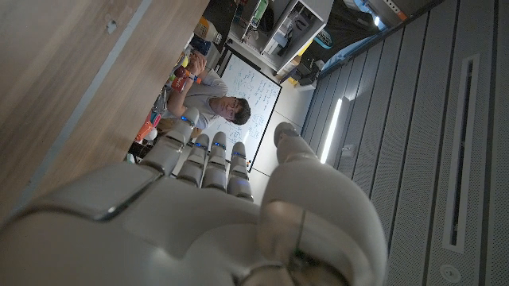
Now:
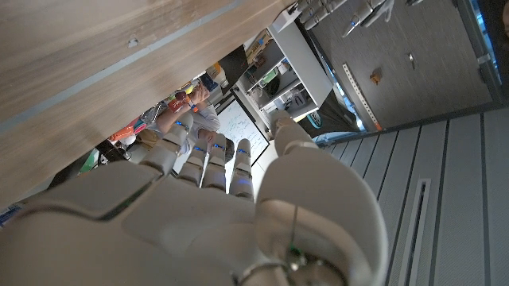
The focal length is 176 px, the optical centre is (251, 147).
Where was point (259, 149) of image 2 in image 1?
[273, 97]
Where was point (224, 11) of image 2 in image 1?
out of view
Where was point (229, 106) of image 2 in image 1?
[229, 63]
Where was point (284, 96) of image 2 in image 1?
[283, 27]
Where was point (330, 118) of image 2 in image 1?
[341, 31]
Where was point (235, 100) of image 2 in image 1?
[232, 54]
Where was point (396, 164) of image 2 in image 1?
[431, 52]
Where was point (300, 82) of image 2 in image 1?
[296, 1]
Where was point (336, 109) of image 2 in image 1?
[347, 16]
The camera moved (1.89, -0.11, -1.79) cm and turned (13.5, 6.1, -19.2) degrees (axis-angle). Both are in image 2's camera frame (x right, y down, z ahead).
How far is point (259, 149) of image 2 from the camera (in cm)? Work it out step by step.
In image 1: (273, 97)
Lens distortion: small
Without the rotation = (273, 97) rotated by (-13.5, -6.1, 19.2) degrees = (262, 146)
Disparity in x = 262 - 259 = 3 px, too small to triangulate
Depth by eye ≈ 244.0 cm
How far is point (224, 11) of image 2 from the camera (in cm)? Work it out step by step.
In image 1: out of view, so can't triangulate
Depth by eye ≈ 37.1 cm
